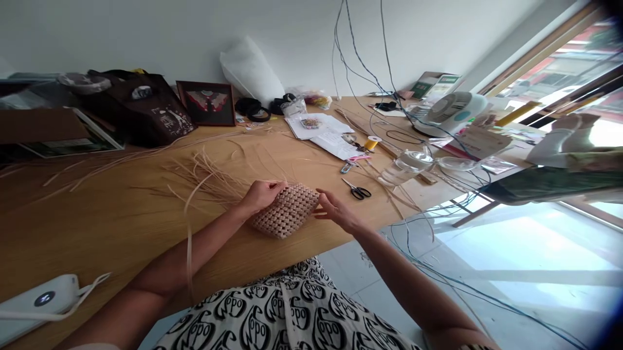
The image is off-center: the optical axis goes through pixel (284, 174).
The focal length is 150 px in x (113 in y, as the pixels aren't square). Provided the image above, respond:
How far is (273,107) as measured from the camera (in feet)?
2.965

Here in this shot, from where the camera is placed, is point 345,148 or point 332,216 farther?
point 345,148

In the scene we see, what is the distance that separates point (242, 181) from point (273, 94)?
0.864 metres

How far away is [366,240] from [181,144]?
2.290ft

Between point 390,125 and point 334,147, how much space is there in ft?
1.956

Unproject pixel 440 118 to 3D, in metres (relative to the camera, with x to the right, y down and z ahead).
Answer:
(0.847, -0.405, 0.826)

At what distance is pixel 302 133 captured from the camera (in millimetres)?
736

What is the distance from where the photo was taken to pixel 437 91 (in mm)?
1499

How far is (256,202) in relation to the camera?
27.8cm

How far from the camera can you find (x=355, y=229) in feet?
0.916

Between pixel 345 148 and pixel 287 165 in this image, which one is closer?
pixel 287 165

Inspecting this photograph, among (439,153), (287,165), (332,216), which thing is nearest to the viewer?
(332,216)

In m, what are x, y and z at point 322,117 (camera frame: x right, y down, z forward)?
(0.227, -0.444, 0.903)

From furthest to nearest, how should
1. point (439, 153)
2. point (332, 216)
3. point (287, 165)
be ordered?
point (439, 153) > point (287, 165) > point (332, 216)

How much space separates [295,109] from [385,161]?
0.590 m

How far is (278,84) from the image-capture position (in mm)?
977

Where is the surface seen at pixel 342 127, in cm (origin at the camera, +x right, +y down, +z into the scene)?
(31.5, -33.7, 82.5)

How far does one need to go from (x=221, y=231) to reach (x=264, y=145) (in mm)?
478

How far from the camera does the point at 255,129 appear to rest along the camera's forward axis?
0.731 meters

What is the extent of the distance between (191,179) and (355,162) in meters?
0.595

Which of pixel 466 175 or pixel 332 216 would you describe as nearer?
pixel 332 216

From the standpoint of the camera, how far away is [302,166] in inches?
22.58

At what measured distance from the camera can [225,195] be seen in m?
0.428
